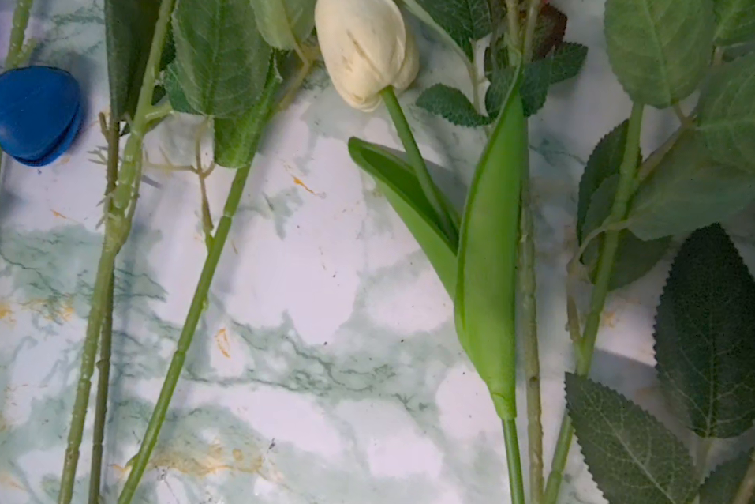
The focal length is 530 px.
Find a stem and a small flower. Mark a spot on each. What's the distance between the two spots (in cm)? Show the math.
Stem: pixel (389, 95), depth: about 20.0 cm
Small flower: pixel (368, 43), depth: about 19.1 cm
Gap in the image plane: about 1.6 cm
Depth gap = 20.0 - 19.1 = 0.9 cm
Total distance = sqrt(gap in the image plane^2 + depth gap^2) = sqrt(1.6^2 + 0.9^2) = 1.8 cm
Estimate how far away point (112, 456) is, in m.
0.233
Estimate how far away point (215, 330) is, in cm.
22.7
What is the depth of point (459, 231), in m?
0.183
